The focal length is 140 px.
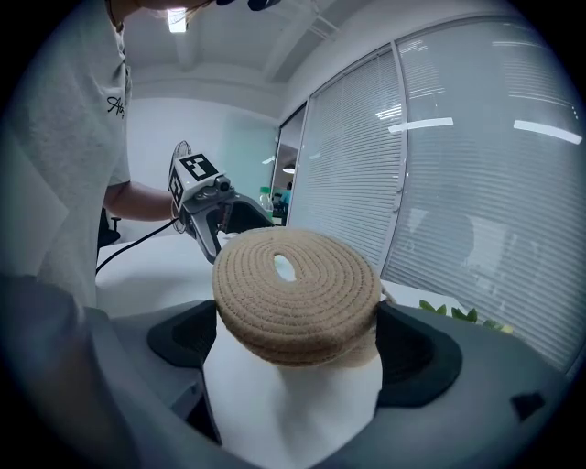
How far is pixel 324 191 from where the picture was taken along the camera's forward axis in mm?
1041

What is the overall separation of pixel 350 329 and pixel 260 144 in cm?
240.8

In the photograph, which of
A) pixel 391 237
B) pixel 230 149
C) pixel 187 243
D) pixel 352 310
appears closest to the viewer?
pixel 352 310

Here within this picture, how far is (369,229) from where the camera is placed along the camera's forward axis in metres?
0.709

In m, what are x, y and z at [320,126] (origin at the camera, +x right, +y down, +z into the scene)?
(0.238, -0.992, 1.070)

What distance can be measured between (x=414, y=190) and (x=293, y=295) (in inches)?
27.91

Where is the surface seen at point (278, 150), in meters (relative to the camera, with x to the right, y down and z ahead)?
(-0.262, -1.381, 2.054)

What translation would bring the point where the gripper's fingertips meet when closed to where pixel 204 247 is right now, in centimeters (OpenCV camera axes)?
(-11.6, -3.6, 6.3)

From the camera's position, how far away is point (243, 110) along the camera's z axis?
5.306ft

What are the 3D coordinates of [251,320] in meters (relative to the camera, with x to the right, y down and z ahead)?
(-0.029, 0.057, 0.083)

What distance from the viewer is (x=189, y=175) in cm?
17.6

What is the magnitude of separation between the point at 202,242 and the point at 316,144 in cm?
132.3

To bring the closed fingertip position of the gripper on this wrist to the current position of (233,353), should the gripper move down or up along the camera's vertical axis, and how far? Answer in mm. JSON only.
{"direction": "down", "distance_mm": 108}

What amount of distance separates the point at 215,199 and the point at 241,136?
2.169 m

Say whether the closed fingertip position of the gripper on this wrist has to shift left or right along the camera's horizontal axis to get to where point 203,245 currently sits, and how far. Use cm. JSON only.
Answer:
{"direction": "left", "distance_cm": 11.8}

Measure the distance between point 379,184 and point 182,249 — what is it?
0.939 meters

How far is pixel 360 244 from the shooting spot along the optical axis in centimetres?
75.7

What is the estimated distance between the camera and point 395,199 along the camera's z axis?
57.0 cm

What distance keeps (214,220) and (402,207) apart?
28.40 inches

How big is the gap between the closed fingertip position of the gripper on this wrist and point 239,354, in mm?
136

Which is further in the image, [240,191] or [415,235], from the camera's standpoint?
[240,191]

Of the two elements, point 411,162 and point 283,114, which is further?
point 283,114

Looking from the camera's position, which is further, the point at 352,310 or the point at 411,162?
the point at 411,162

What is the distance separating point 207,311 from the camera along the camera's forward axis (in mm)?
83

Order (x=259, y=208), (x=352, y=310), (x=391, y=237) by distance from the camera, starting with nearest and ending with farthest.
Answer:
(x=352, y=310)
(x=259, y=208)
(x=391, y=237)

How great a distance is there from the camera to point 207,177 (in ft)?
0.652

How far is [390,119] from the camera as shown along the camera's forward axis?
542 millimetres
